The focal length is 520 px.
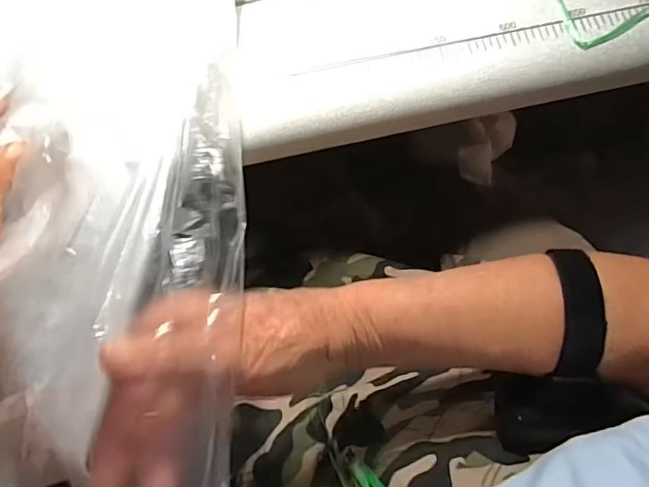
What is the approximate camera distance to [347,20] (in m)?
0.358

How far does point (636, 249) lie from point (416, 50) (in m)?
0.529

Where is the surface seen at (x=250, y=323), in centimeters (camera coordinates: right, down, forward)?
(-3.3, 3.6, 25.3)

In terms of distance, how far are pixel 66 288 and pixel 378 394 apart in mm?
228

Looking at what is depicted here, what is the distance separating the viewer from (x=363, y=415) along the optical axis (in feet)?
1.251

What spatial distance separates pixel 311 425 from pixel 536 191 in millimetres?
690

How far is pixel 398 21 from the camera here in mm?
350

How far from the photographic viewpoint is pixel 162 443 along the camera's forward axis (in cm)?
25.6

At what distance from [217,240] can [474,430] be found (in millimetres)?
205

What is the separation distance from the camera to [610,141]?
79.6 centimetres

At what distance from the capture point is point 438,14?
0.345 metres

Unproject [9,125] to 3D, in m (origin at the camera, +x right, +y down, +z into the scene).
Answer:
(-0.199, -0.077, 0.342)

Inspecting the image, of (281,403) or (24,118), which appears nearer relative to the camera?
(24,118)

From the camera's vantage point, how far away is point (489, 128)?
506mm

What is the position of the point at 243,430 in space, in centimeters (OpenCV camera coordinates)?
(-6.6, 15.5, 47.1)

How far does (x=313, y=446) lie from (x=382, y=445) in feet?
0.271

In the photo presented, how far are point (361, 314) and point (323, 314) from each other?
0.020 m

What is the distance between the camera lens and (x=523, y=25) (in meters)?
0.334

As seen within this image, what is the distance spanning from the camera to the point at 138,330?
244 mm
